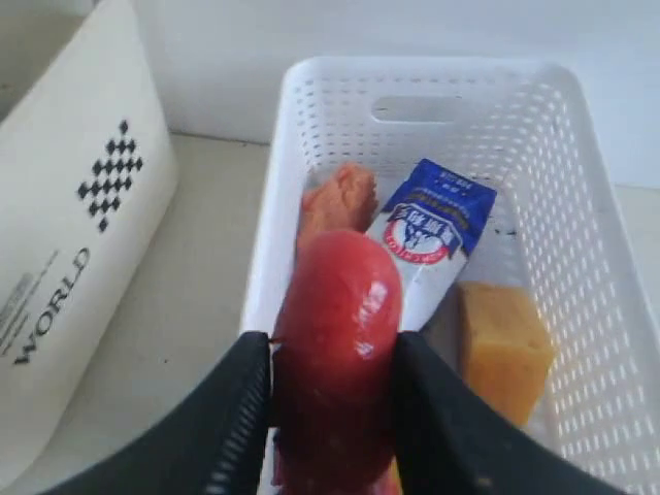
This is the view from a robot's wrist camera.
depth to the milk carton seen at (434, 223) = 25.0 cm
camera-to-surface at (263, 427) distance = 7.7 cm
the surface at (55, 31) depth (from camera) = 29.3 cm
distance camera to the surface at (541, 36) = 24.5 cm
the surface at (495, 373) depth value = 22.3 cm
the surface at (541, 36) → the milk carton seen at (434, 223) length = 10.2 cm
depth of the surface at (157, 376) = 26.2 cm
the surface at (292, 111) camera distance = 25.8 cm
